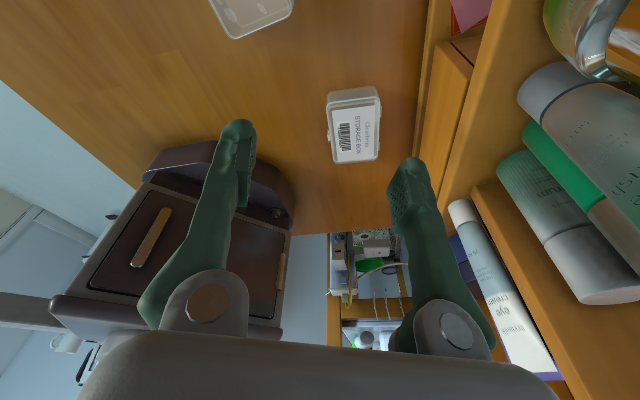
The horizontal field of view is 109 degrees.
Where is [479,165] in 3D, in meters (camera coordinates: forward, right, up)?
(0.195, 0.134, 0.029)

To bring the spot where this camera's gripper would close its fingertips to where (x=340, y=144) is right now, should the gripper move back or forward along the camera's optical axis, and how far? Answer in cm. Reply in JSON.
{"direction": "forward", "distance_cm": 13.6}

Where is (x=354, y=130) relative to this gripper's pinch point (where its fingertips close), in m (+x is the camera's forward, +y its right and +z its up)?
(0.121, 0.034, 0.055)

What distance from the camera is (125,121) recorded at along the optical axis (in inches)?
11.52

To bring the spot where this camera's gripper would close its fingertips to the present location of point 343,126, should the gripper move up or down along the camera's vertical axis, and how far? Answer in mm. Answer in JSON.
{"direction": "up", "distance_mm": 58}

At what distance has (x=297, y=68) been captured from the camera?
239 millimetres

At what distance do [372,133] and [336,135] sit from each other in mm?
40

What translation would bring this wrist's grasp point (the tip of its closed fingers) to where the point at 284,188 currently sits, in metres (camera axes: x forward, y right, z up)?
(0.222, -0.059, -0.004)

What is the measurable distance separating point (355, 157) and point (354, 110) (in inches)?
2.45

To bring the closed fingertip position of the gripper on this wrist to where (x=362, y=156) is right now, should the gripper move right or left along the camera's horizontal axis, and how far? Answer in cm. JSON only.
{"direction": "right", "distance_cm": 4.8}

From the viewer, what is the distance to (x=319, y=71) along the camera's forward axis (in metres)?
0.240

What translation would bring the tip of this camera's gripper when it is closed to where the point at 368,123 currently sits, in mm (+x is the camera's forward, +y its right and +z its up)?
(114, 48, 60)

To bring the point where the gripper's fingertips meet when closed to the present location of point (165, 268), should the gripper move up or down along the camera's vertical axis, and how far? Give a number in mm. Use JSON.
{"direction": "down", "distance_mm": 39}

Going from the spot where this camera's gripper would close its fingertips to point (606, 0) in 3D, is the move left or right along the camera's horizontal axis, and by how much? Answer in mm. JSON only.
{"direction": "right", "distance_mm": 97}

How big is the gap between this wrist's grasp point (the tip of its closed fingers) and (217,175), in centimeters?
6.4

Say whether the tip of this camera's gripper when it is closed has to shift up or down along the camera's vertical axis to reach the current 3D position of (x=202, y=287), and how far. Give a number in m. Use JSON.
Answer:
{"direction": "down", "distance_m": 0.043}

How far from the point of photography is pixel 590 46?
9.1 centimetres

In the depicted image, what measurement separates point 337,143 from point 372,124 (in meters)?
0.044

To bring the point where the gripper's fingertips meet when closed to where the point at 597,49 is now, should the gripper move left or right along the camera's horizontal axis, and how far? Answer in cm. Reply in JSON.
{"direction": "right", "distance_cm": 10.5}

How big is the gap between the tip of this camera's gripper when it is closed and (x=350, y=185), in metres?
0.242
